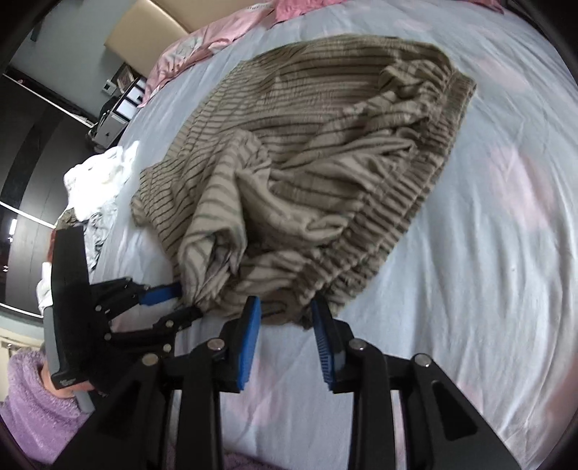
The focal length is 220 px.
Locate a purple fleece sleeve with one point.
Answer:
(33, 409)

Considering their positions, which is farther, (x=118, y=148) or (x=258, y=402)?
(x=118, y=148)

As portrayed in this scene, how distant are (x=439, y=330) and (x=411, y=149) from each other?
11.8cm

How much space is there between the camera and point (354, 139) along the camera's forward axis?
154 millimetres

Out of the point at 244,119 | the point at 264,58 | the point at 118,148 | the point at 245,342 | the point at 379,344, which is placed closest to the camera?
the point at 245,342

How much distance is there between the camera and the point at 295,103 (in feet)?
0.711

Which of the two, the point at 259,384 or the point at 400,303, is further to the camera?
the point at 259,384

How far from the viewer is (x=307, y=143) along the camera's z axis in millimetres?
171

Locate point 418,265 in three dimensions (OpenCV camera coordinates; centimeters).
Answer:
(8.2, 1.4, 12.0)

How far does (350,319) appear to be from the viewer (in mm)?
133

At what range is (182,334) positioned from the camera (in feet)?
0.677

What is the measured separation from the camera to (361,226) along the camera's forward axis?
128 millimetres

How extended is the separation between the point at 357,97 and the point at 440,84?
8.7cm

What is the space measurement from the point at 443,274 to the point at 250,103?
0.970ft

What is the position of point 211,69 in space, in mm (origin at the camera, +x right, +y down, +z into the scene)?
(-199, -463, 432)

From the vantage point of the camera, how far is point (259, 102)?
247 millimetres

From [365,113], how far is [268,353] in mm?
201

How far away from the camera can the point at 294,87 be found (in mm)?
223
